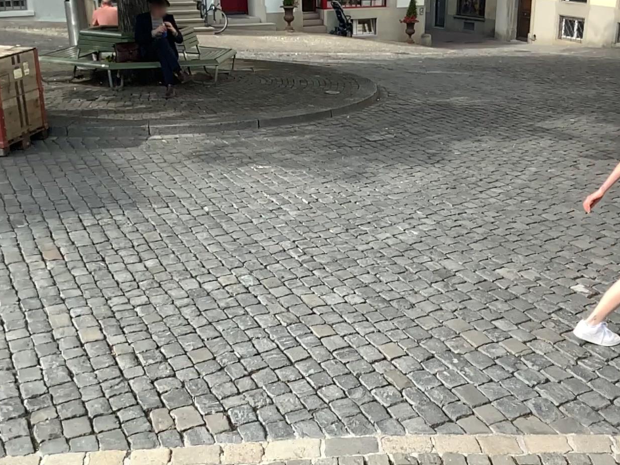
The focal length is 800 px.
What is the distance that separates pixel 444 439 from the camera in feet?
12.2

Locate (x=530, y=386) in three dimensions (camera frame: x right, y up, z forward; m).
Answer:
(1.15, -0.81, 4.12)

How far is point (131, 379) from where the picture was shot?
419 centimetres

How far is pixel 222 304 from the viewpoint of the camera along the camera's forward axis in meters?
4.97

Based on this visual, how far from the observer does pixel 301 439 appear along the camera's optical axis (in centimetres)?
372

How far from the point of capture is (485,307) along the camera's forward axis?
195 inches

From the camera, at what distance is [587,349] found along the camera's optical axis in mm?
4468

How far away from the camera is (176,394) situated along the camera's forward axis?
13.4 ft

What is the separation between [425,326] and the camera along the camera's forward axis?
15.5 ft

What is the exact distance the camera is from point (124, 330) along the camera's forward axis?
467 centimetres
